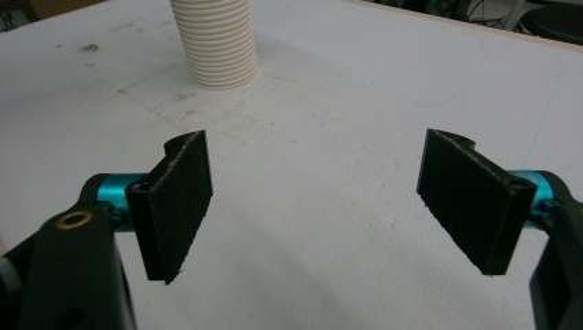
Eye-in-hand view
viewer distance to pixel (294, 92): 11.8 inches
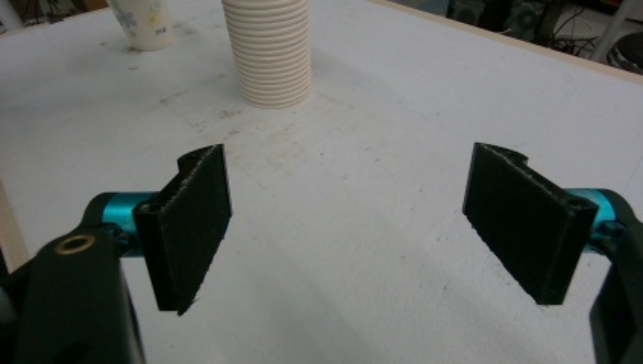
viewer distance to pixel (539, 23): 56.4 inches
